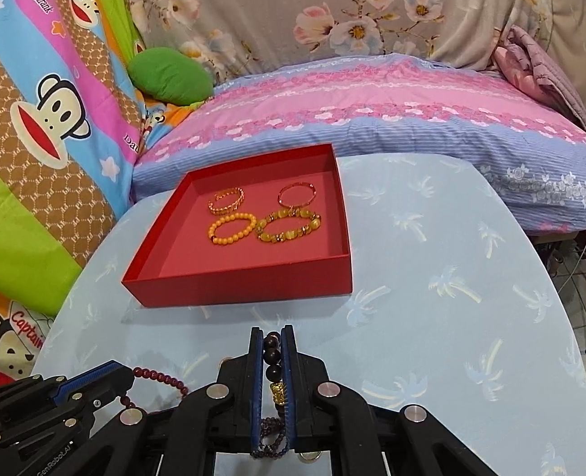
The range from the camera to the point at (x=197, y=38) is 93 centimeters.
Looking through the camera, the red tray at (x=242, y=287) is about 25 centimeters away.
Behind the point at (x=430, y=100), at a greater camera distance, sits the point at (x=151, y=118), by 18 centimeters.
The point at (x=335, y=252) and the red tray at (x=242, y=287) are 11 centimeters apart.
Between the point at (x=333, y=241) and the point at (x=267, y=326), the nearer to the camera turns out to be the point at (x=267, y=326).
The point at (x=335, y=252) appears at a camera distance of 30 centimeters.
